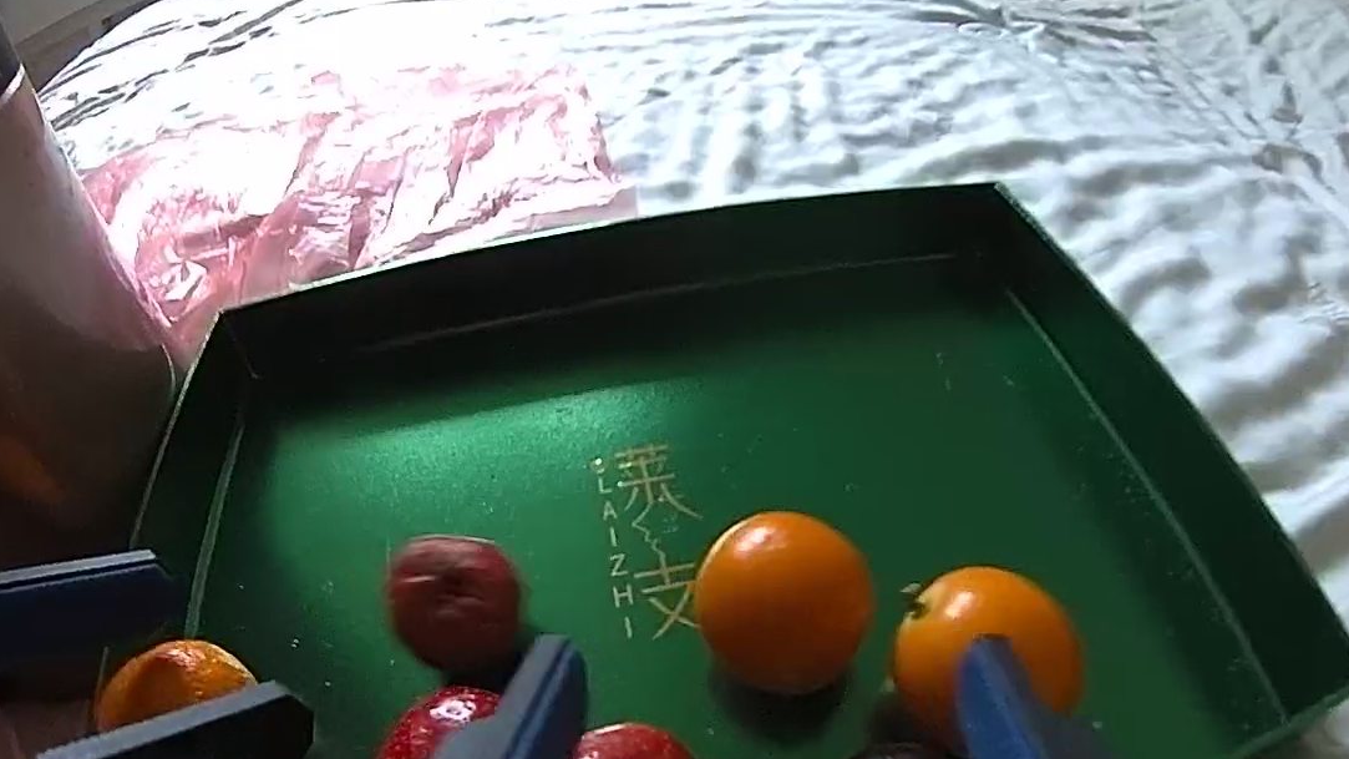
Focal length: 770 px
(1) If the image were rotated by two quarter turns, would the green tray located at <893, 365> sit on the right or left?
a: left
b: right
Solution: a
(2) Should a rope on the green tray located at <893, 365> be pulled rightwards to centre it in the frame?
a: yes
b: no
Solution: b
